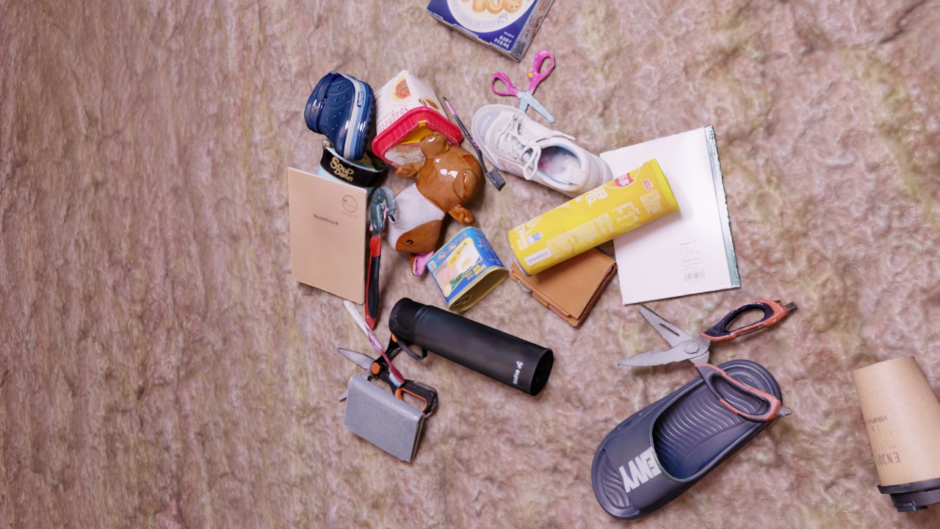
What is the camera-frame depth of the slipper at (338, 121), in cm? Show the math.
Opposite edges: (347, 74), (347, 160)
True size across the view ≈ 13.6 cm
Size in pixels = 160 − 74 = 86 px
Focal length ≈ 670 px
Depth = focal length × true size / size in pixels = 670 × 13.6 / 86 = 106.0 cm
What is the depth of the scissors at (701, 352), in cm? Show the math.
Opposite edges: (638, 307), (796, 307)
True size across the view ≈ 18.8 cm
Size in pixels = 796 − 638 = 158 px
Depth = focal length × true size / size in pixels = 670 × 18.8 / 158 = 79.7 cm
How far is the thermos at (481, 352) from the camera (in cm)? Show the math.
Opposite edges: (388, 320), (550, 372)
True size across the view ≈ 24.5 cm
Size in pixels = √((550 − 388)² + (372 − 320)²) = 170 px
Depth = focal length × true size / size in pixels = 670 × 24.5 / 170 = 96.6 cm
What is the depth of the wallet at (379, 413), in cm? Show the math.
Opposite edges: (346, 399), (418, 440)
True size across the view ≈ 12.8 cm
Size in pixels = √((418 − 346)² + (440 − 399)²) = 83 px
Depth = focal length × true size / size in pixels = 670 × 12.8 / 83 = 103.3 cm
